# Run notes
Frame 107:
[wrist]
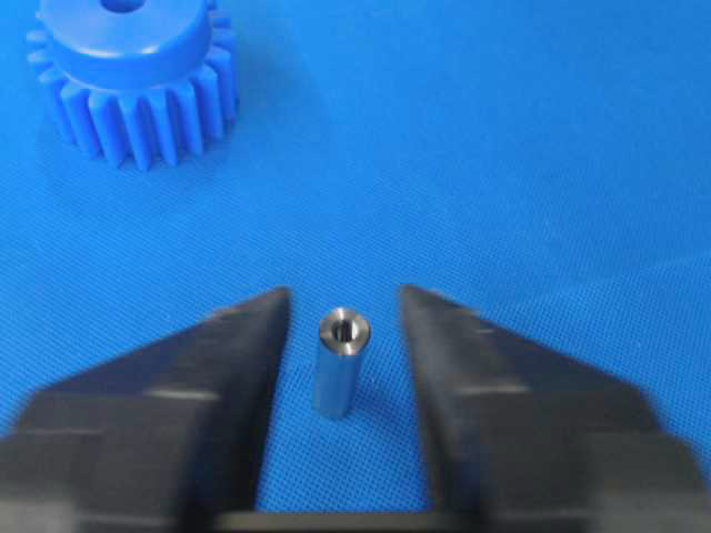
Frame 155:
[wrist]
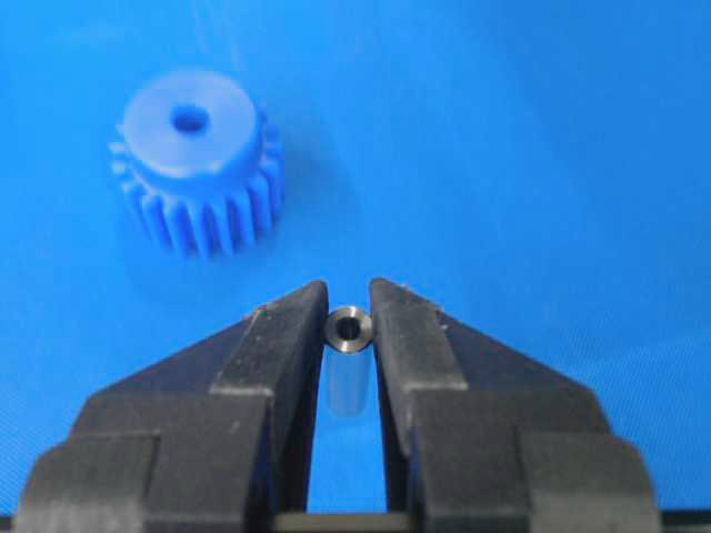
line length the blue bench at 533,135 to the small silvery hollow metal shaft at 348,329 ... 20.3 centimetres
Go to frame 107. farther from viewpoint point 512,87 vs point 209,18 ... point 512,87
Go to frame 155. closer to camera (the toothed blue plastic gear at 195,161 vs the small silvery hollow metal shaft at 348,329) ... the small silvery hollow metal shaft
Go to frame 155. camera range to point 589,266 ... 29.0 centimetres
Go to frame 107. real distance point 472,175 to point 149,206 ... 10.8 centimetres
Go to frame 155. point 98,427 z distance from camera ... 7.7 centimetres
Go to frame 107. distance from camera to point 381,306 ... 21.8 centimetres
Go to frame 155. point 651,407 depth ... 26.0 centimetres
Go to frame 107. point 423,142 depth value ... 25.4 centimetres
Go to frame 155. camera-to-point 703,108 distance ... 33.9 centimetres
